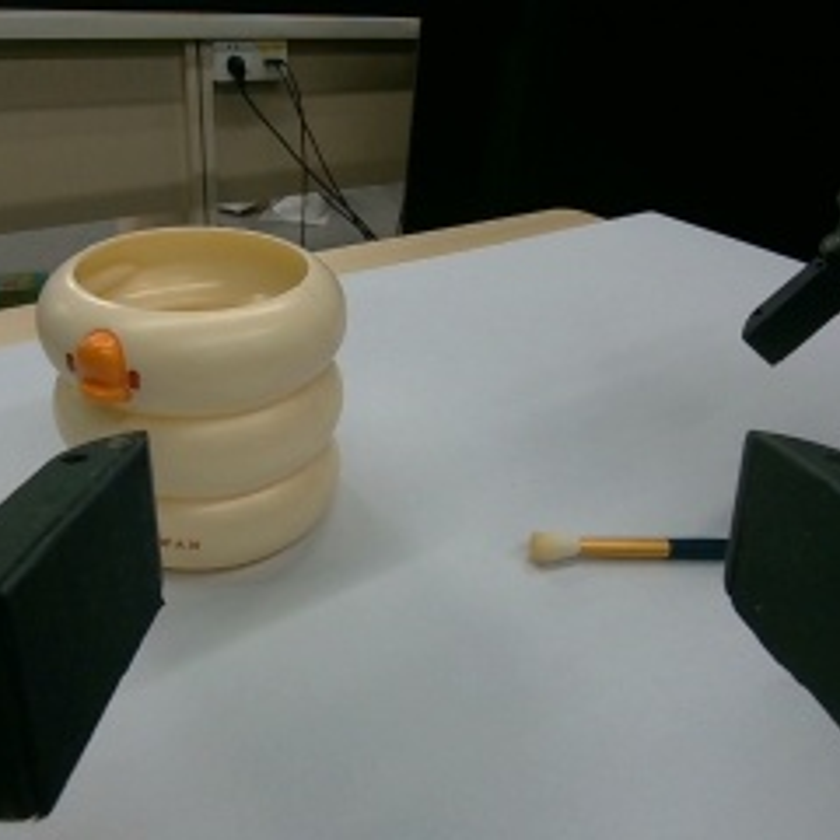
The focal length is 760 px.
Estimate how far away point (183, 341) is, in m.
0.217
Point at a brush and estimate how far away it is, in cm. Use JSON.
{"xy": [621, 547], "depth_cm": 28.6}
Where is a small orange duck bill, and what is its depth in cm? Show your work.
Pixel: (103, 365)
Opposite edges: (84, 334), (123, 405)
Size in the image = sqrt((123 - 84)^2 + (405 - 334)^2) = 81 px
Real size: about 2.3 cm
Depth = focal length * real size / size in the image = 760 * 2.3 / 81 = 21.6 cm
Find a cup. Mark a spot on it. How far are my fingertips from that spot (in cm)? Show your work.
Where the fingertips would meet: at (453, 464), depth: about 11.2 cm
Cup: at (190, 411), depth: about 22.7 cm
Forward = object depth - fingertip depth = 22.7 - 11.2 = 11.5 cm
Right of the fingertips: about -6.8 cm
Down from the fingertips: about -0.9 cm
Straight-line distance = sqrt(forward^2 + right^2 + down^2) = sqrt(11.5^2 + (-6.8)^2 + (-0.9)^2) = 13.4 cm
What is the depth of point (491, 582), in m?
0.275
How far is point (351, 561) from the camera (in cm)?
27.9
